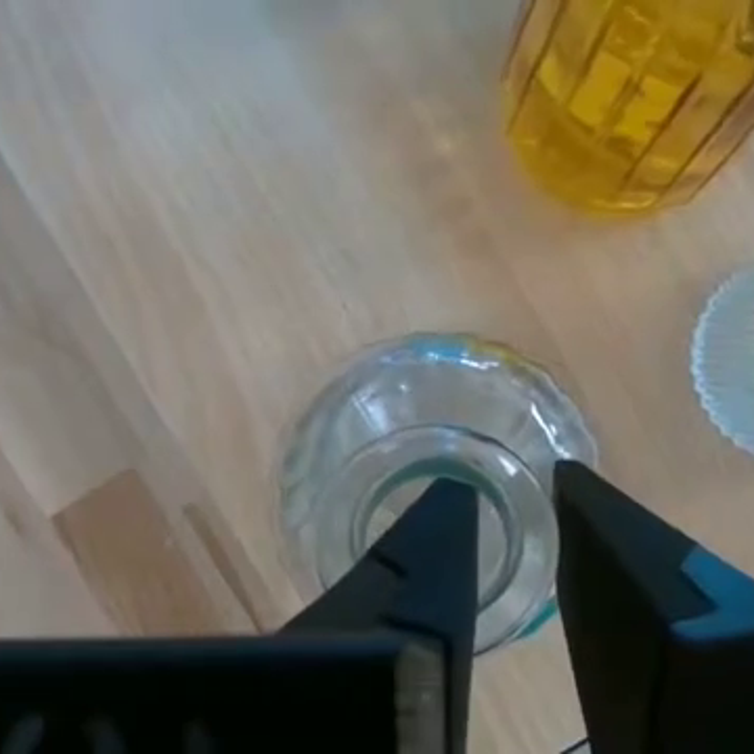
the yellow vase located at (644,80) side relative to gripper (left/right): right
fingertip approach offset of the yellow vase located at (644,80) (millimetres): 36
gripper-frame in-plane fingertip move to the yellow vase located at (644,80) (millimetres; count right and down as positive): [24, -63]
